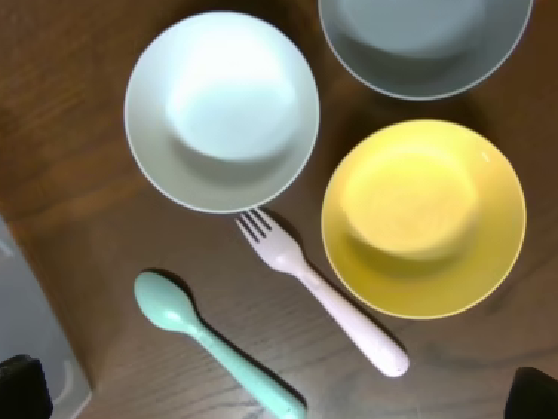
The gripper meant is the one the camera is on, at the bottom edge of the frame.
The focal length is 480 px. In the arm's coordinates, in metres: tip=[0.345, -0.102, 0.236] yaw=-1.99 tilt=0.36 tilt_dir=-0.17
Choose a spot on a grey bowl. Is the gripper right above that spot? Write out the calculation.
Grey bowl: pixel (425, 18)
Spot straight below the gripper: (304, 247)
Error right in the picture ≈ 0.078 m
Error up in the picture ≈ 0.153 m
Picture right, in the arm's axes = (cos(yaw), sin(yaw)) = (cos(-1.99), sin(-1.99)) = (-0.407, -0.913)
Picture up, in the arm's axes = (-sin(yaw), cos(yaw)) = (0.913, -0.407)
Move = error right · picture right + error up · picture up = 0.078 · (-0.407, -0.913) + 0.153 · (0.913, -0.407) = (0.108, -0.133) m
New position = tip + move = (0.345, -0.102) + (0.108, -0.133) = (0.453, -0.235) m
Length of the move = √(0.108² + (-0.133)²) = 0.171 m
Lined up (within 0.02 m)? 0.171 ≥ 0.02, so no
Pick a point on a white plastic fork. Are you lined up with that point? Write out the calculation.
White plastic fork: pixel (276, 247)
Spot straight below the gripper: (304, 247)
Error right in the picture ≈ -0.019 m
Error up in the picture ≈ 0.001 m
Picture right, in the arm's axes = (cos(yaw), sin(yaw)) = (cos(-1.99), sin(-1.99)) = (-0.407, -0.913)
Picture up, in the arm's axes = (-sin(yaw), cos(yaw)) = (0.913, -0.407)
Move = error right · picture right + error up · picture up = -0.019 · (-0.407, -0.913) + 0.001 · (0.913, -0.407) = (0.009, 0.017) m
New position = tip + move = (0.345, -0.102) + (0.009, 0.017) = (0.354, -0.085) m
Length of the move = √(0.009² + 0.017²) = 0.019 m
Lined up (within 0.02 m)? 0.019 < 0.02, so yes
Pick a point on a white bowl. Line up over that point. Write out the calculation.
White bowl: pixel (223, 109)
Spot straight below the gripper: (304, 247)
Error right in the picture ≈ -0.056 m
Error up in the picture ≈ 0.097 m
Picture right, in the arm's axes = (cos(yaw), sin(yaw)) = (cos(-1.99), sin(-1.99)) = (-0.407, -0.913)
Picture up, in the arm's axes = (-sin(yaw), cos(yaw)) = (0.913, -0.407)
Move = error right · picture right + error up · picture up = -0.056 · (-0.407, -0.913) + 0.097 · (0.913, -0.407) = (0.111, 0.012) m
New position = tip + move = (0.345, -0.102) + (0.111, 0.012) = (0.456, -0.090) m
Length of the move = √(0.111² + 0.012²) = 0.112 m
Already lined up (within 0.02 m)? 0.112 ≥ 0.02, so no
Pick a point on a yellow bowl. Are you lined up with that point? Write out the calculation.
Yellow bowl: pixel (425, 199)
Spot straight below the gripper: (304, 247)
Error right in the picture ≈ 0.082 m
Error up in the picture ≈ 0.034 m
Picture right, in the arm's axes = (cos(yaw), sin(yaw)) = (cos(-1.99), sin(-1.99)) = (-0.407, -0.913)
Picture up, in the arm's axes = (-sin(yaw), cos(yaw)) = (0.913, -0.407)
Move = error right · picture right + error up · picture up = 0.082 · (-0.407, -0.913) + 0.034 · (0.913, -0.407) = (-0.002, -0.089) m
New position = tip + move = (0.345, -0.102) + (-0.002, -0.089) = (0.343, -0.191) m
Length of the move = √((-0.002)² + (-0.089)²) = 0.089 m
Lined up (within 0.02 m)? 0.089 ≥ 0.02, so no
